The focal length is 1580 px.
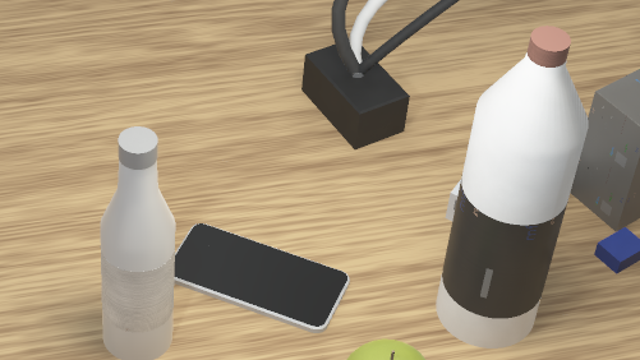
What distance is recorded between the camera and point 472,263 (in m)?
1.311

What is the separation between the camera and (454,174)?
1.524 meters

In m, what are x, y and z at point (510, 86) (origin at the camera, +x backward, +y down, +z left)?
(-1.209, -0.072, -0.145)

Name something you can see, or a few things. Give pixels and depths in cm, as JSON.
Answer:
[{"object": "phone", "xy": [259, 277], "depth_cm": 139.7}, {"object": "bottle", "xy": [137, 255], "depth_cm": 123.4}, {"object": "block", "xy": [621, 250], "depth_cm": 144.7}]

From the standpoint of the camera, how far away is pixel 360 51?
153.5 cm

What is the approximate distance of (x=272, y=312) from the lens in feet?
4.494

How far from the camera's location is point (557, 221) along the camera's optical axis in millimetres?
1283

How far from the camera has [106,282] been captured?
1.274 metres

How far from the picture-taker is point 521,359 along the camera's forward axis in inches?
53.79

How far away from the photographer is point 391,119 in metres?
1.535
